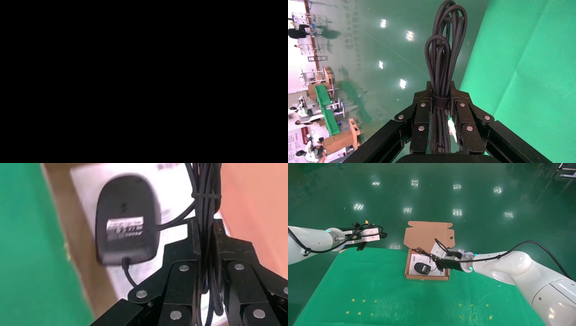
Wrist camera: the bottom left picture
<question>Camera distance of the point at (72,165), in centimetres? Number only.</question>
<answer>31.3</answer>
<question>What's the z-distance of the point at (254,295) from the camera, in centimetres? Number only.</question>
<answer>9.4</answer>
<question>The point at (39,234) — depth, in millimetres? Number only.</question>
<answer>294</answer>
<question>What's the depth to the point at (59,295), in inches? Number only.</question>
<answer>11.2</answer>
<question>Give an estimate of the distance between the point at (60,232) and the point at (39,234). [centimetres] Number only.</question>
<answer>1.9</answer>
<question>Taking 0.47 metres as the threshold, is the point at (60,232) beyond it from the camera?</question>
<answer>No</answer>
